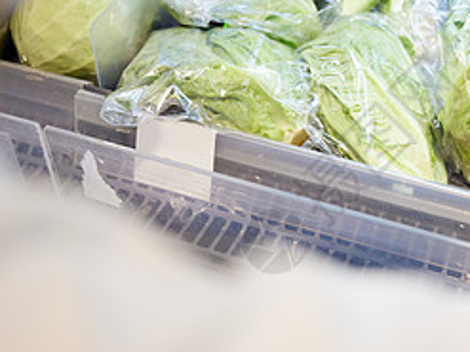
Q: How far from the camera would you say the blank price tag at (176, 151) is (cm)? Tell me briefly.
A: It's 108.2 cm away.
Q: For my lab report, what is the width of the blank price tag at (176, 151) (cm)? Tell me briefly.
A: Maybe 7.4 cm.
